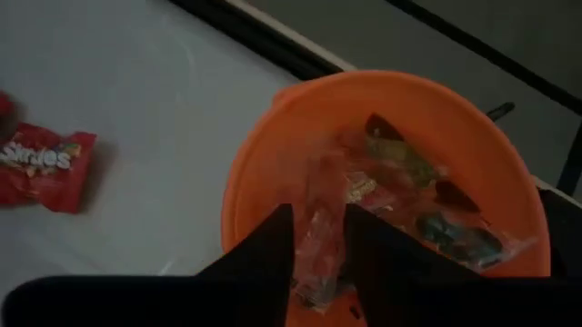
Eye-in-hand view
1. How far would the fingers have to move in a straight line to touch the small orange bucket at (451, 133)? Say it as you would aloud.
Ten centimetres
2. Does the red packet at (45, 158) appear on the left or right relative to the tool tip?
Left
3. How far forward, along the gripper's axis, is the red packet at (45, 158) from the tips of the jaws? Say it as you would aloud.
Eleven centimetres
